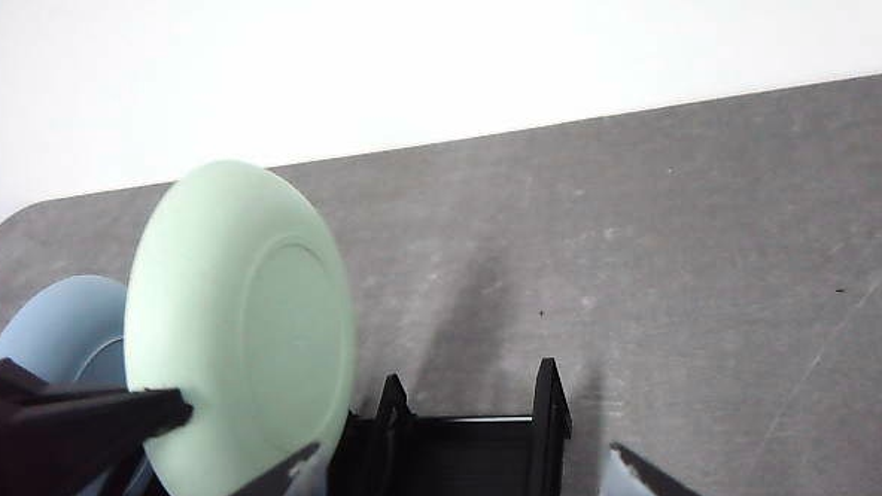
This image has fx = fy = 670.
### What's the distance to the round pale green plate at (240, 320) from the camera position?
1) 14.7 centimeters
2) 9.9 centimeters
3) 32.2 centimeters
4) 21.7 centimeters
3)

### Is the gripper currently to the right of the round pale green plate, so that it must move left?
1) No
2) Yes
2)

